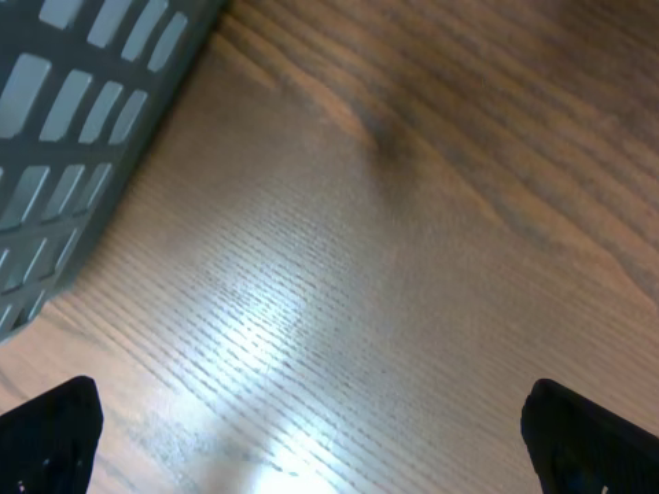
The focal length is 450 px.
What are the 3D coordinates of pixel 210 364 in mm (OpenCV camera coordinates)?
(-69, 68, 256)

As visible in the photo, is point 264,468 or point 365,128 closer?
point 365,128

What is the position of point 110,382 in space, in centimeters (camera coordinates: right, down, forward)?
(-13.4, 8.3, 26.5)

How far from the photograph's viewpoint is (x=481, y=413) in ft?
0.790

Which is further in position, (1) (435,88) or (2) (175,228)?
(2) (175,228)

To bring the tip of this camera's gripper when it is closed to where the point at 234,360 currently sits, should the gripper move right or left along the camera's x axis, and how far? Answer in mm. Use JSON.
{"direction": "left", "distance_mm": 49}

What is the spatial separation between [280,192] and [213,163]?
0.041 metres

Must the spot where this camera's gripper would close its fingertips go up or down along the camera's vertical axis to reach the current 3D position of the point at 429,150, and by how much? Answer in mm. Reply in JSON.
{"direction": "up", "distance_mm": 83}

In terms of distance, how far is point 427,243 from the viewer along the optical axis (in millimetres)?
233

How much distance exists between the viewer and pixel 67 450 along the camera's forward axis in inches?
3.35

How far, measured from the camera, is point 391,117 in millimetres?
226

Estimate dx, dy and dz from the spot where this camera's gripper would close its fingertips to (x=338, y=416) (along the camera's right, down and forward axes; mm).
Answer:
(10, 61, 155)

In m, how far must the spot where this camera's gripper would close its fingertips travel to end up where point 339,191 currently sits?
0.153

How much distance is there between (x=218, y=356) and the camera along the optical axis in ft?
0.834

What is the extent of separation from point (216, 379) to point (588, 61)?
25.3 cm

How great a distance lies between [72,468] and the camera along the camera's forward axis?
86 mm

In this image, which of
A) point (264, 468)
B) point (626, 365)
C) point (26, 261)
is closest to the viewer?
point (26, 261)

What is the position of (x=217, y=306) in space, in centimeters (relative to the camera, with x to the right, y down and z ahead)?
(-6.4, 3.4, 25.0)

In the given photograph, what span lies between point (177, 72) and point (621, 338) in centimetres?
26.2

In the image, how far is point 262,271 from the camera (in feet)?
0.803

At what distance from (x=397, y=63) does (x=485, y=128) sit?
5.4cm

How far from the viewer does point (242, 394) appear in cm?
25.6

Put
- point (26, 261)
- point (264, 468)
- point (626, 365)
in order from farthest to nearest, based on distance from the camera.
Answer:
point (264, 468) > point (626, 365) > point (26, 261)

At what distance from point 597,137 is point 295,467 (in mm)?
236

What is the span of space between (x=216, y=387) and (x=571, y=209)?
8.38 inches

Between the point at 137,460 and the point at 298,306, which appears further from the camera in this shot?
the point at 137,460

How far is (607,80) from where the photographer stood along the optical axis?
0.699ft
